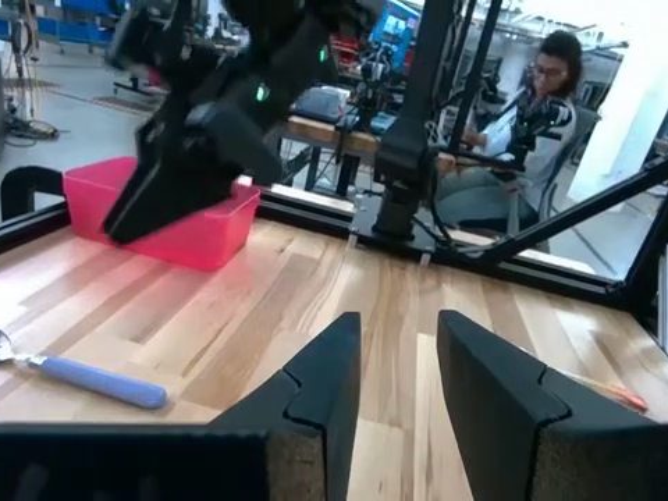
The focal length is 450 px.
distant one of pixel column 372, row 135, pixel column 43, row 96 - Pixel column 43, row 96
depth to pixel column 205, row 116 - 246 millimetres
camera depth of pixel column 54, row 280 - 426 millimetres
